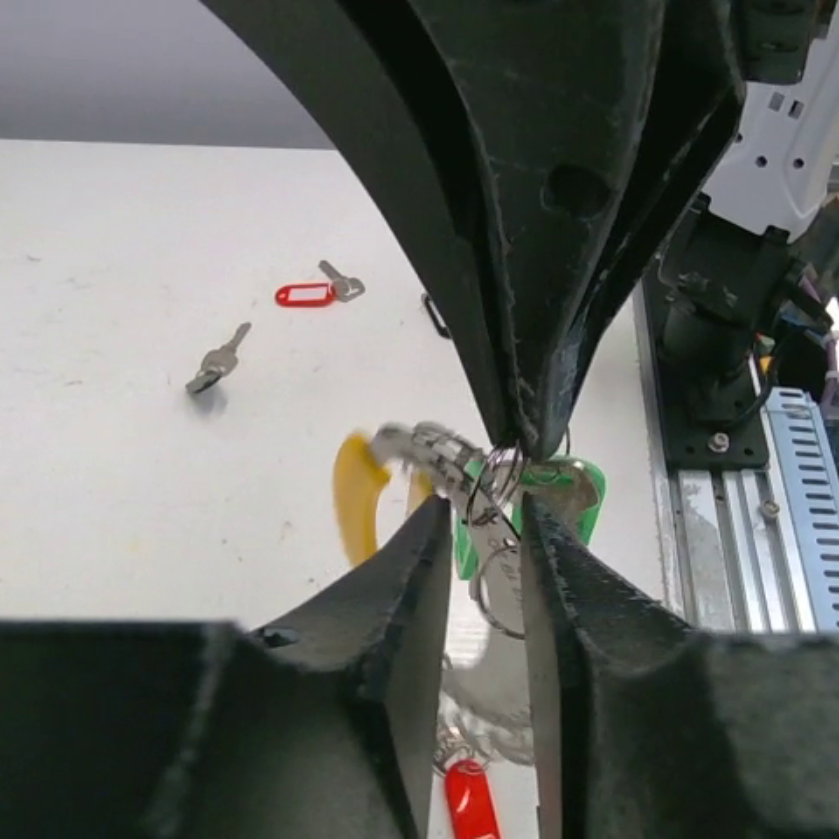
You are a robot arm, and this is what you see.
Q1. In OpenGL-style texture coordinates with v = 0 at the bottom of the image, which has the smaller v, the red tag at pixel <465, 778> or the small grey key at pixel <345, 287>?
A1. The red tag

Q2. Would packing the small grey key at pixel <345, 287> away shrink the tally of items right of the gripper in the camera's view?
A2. No

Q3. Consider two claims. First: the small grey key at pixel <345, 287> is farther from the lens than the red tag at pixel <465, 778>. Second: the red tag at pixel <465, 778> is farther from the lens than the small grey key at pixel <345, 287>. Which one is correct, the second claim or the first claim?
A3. The first claim

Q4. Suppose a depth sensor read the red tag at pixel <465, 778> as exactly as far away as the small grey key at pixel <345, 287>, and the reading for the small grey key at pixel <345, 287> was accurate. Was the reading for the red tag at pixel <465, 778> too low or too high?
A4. Too high

